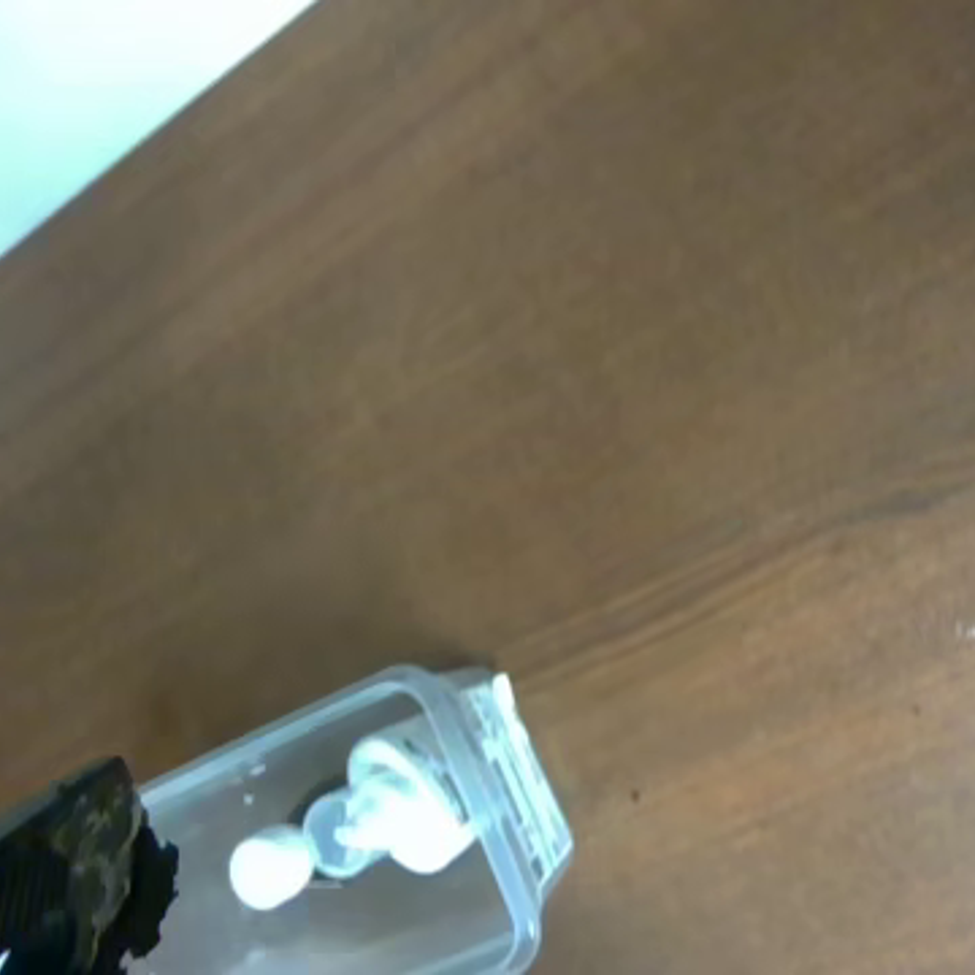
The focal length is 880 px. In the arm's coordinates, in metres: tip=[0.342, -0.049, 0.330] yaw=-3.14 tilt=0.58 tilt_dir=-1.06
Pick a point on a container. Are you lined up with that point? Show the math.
Container: at (445, 922)
Going straight down, the gripper lands at: (779, 605)
Offset right in the picture: about -0.174 m
Offset up in the picture: about -0.173 m
Picture right, in the arm's axes = (cos(yaw), sin(yaw)) = (cos(-3.14), sin(-3.14)) = (-1.000, -0.002)
Picture up, in the arm's axes = (-sin(yaw), cos(yaw)) = (0.002, -1.000)
Move = offset right * picture right + offset up * picture up = -0.174 * (-1.000, -0.002) + (-0.173) * (0.002, -1.000) = (0.174, 0.173) m
New position = tip + move = (0.342, -0.049) + (0.174, 0.173) = (0.516, 0.124) m
Length of the move = sqrt(0.174^2 + 0.173^2) = 0.245 m
Lined up (within 0.02 m)? 0.245 >= 0.02, so no
